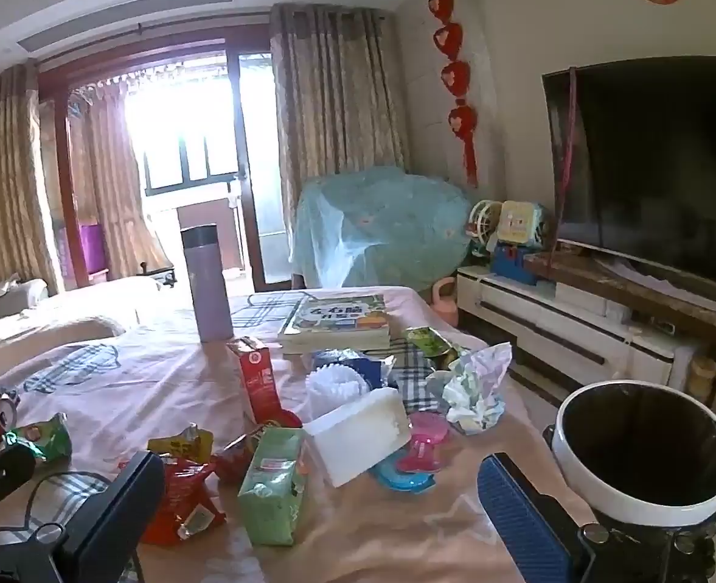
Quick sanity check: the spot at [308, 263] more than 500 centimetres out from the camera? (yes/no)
No.
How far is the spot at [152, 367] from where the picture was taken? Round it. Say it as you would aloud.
Forty-seven centimetres.
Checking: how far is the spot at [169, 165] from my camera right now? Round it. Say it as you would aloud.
Three hundred forty-nine centimetres.
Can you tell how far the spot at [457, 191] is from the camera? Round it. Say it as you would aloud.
One hundred ninety-five centimetres.
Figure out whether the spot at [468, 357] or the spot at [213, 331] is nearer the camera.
The spot at [468, 357].
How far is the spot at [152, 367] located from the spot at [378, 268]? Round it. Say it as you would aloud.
One hundred thirty-four centimetres.
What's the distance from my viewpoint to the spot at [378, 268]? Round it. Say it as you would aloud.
One hundred seventy-four centimetres.
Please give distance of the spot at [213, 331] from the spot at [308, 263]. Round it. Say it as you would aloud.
One hundred seventy-nine centimetres.
